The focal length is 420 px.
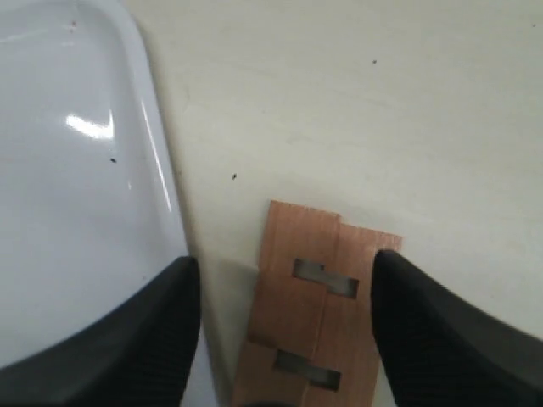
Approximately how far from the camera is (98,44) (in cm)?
15.8

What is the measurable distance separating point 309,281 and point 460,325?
0.074 m

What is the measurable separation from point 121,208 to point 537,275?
15.1cm

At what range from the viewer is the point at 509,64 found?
155mm

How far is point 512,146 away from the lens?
153mm

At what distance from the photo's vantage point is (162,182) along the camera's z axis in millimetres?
152

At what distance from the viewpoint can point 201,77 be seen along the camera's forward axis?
158 millimetres

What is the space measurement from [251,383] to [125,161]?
9.0 cm

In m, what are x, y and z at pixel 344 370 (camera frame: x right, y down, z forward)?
(0.025, 0.064, 0.145)

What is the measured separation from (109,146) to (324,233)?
0.085 meters

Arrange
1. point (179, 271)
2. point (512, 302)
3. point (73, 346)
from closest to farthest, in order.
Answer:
point (73, 346) < point (179, 271) < point (512, 302)

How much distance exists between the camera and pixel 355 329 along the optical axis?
14.6cm

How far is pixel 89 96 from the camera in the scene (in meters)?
0.157

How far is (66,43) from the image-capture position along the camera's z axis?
6.26 inches

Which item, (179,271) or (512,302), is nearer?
(179,271)

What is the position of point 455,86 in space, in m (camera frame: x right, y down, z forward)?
(0.068, -0.037, 0.155)

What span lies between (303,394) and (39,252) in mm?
107

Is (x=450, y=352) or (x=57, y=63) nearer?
(x=450, y=352)

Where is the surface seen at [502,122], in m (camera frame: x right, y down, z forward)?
(0.084, -0.023, 0.153)

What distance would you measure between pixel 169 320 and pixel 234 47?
0.107m

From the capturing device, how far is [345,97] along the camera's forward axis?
0.156m

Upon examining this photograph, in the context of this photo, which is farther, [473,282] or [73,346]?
[473,282]

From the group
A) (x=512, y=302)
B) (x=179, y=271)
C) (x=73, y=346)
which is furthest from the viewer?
(x=512, y=302)
